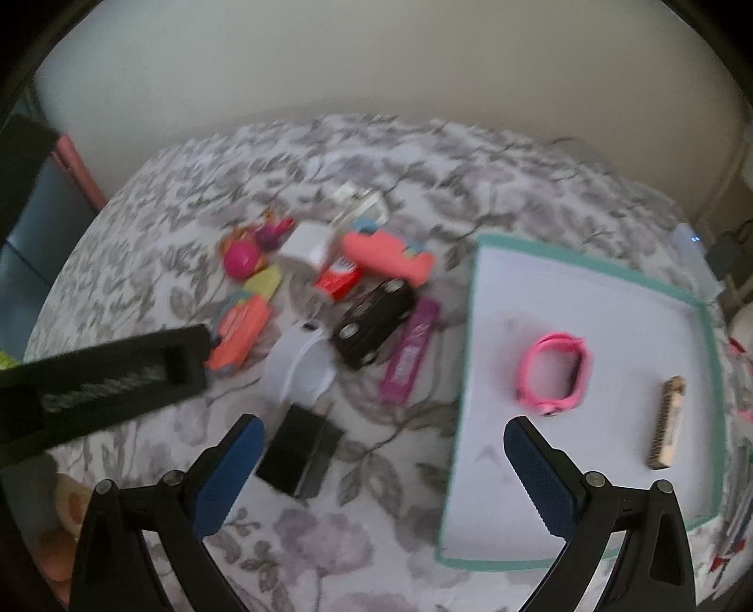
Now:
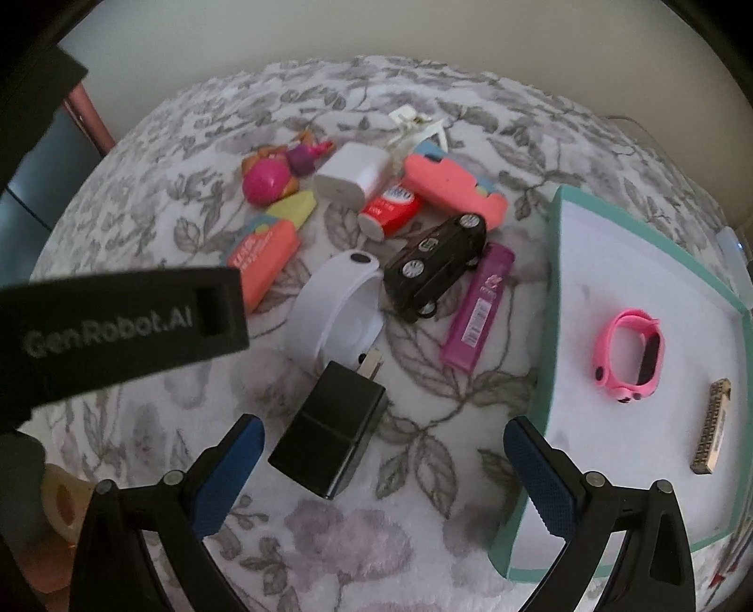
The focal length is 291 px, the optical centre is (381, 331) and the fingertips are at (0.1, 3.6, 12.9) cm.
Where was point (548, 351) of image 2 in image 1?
[463, 383]
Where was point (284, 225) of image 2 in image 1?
[257, 298]
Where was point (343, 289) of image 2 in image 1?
[297, 351]
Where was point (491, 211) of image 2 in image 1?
[417, 270]
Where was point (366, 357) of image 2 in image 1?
[320, 398]
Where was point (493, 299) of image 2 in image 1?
[422, 344]
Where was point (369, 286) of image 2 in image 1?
[320, 345]
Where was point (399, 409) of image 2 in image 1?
[351, 435]
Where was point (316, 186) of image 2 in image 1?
[280, 262]
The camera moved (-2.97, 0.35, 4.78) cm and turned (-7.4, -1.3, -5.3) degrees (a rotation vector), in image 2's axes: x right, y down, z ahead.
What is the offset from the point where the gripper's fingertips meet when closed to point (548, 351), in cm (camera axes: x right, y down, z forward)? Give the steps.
Same point in image 1: (463, 383)
Lens distortion: too large to triangulate
Estimated depth ≈ 13.0 cm
Right of the camera ≈ 8.5 cm
Down from the camera ≈ 1.0 cm
Offset = (right, down, depth) - fingertips = (8.5, 1.0, 13.0) - (0.1, 3.6, 12.9) = (8.4, -2.6, 0.1) cm
If I closed now, would that point be between the fingertips? no
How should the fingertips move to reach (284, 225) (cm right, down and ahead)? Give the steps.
Same point in image 1: (257, 298)
Lens distortion: too large to triangulate
Estimated depth ≈ 16.3 cm
Right of the camera ≈ -6.0 cm
Down from the camera ≈ -6.6 cm
Offset = (right, down, depth) - fingertips = (-6.0, -6.6, 16.3) - (0.1, 3.6, 12.9) = (-6.1, -10.2, 3.4) cm
If I closed now, would that point be between the fingertips? no
